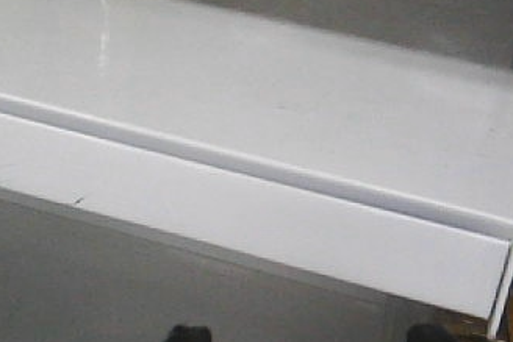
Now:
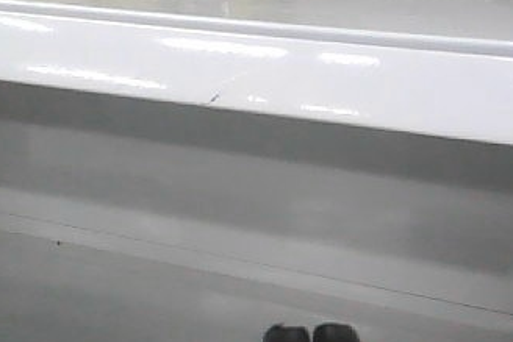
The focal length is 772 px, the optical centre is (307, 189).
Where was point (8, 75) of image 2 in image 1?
out of view
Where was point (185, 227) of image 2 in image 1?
hidden
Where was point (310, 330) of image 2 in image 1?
[183, 295]
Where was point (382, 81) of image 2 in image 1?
[244, 210]
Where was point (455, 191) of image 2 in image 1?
hidden
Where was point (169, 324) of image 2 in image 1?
[41, 283]
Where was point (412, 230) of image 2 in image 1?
hidden
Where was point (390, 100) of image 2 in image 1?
[251, 228]
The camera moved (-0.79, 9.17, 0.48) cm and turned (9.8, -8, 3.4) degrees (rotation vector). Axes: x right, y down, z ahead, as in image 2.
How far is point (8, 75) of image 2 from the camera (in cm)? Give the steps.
In image 1: out of view, so can't triangulate
Depth: about 32.1 cm
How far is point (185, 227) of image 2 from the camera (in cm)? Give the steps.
In image 1: hidden, so can't triangulate
Depth: about 75.7 cm
